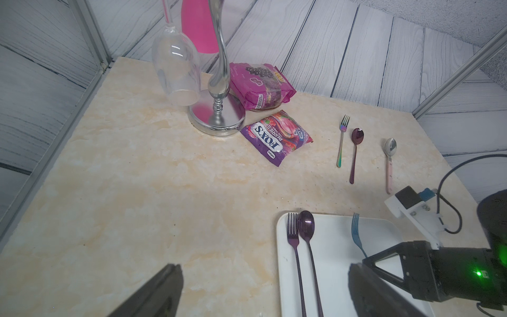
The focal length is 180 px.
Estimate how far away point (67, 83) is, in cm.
39.8
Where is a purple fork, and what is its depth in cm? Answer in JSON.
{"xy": [293, 237], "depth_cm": 33.6}
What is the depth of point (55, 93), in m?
0.376
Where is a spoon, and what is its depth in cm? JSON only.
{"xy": [305, 217], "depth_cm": 34.7}
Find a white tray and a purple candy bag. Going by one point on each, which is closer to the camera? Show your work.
White tray: pixel (337, 252), depth ≈ 34.9 cm
Purple candy bag: pixel (261, 87), depth ≈ 45.0 cm
Depths: 34.9 < 45.0
Closer: white tray
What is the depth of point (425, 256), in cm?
22.9
